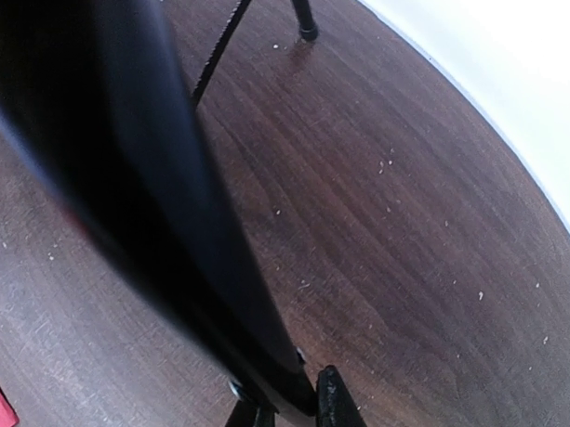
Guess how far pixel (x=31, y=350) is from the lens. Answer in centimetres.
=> About 15.7 cm
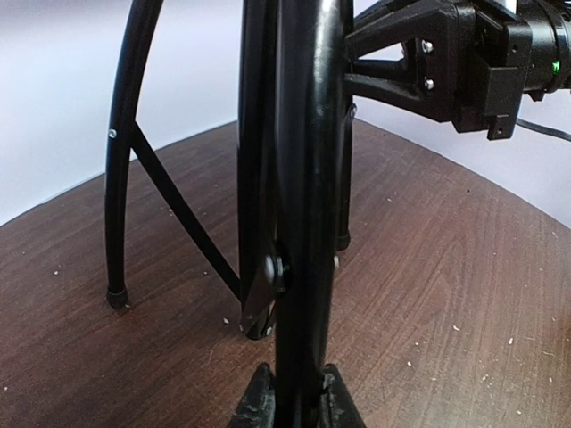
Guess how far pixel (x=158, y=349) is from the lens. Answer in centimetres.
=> About 19.8 cm
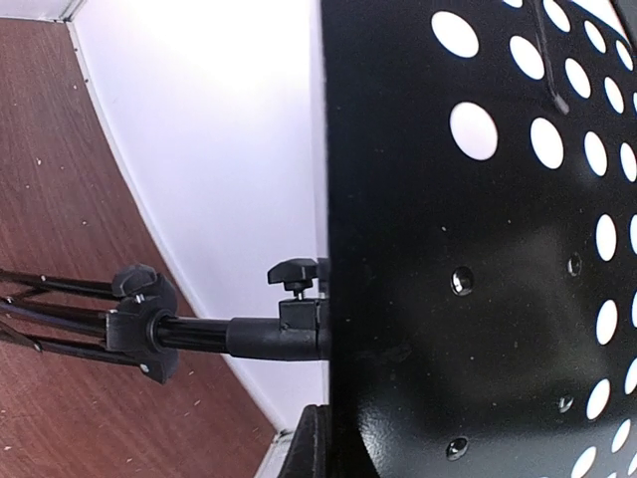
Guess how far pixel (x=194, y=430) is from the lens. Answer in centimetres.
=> About 52.3 cm
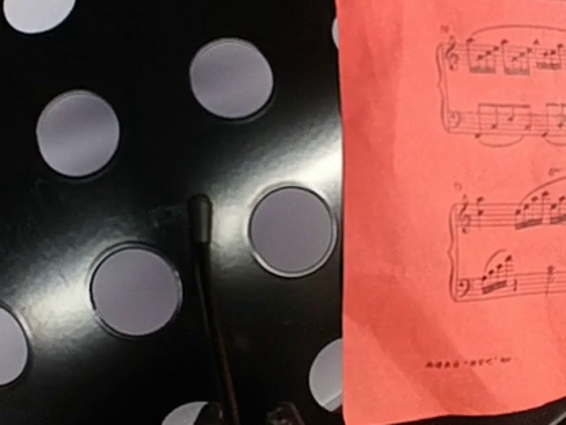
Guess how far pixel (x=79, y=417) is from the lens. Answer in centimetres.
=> About 10.1 cm
